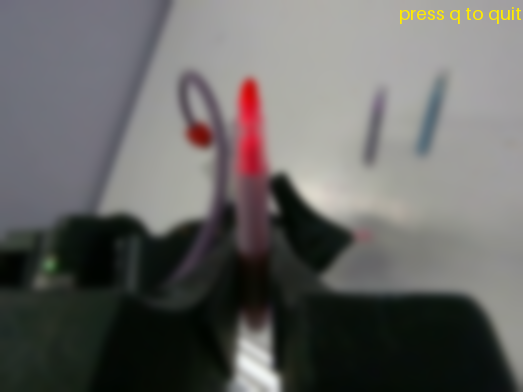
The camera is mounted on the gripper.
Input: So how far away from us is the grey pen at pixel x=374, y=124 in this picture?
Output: approx. 44.4 cm
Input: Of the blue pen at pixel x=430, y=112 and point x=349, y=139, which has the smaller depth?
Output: the blue pen at pixel x=430, y=112
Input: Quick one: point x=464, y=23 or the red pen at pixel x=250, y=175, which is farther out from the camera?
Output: point x=464, y=23
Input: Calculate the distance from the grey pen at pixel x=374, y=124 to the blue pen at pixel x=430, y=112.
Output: approx. 7.2 cm
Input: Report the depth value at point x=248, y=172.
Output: approx. 9.4 cm
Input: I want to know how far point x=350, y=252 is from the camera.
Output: approx. 42.5 cm
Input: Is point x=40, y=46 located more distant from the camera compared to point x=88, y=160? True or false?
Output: false
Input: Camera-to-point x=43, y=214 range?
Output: approx. 73.3 cm
